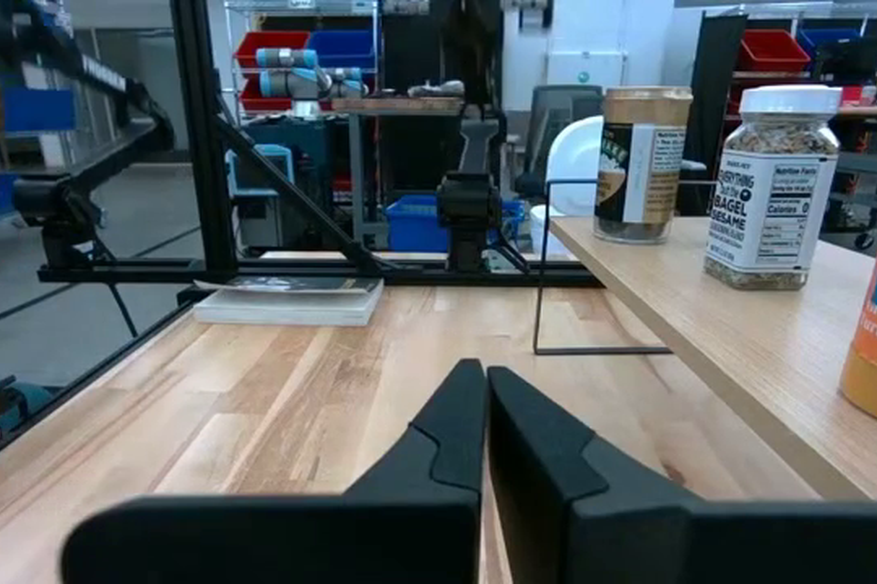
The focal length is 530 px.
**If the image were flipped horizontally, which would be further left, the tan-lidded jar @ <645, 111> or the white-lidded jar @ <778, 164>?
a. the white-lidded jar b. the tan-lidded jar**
a

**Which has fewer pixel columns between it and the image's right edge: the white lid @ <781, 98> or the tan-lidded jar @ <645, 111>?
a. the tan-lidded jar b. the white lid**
b

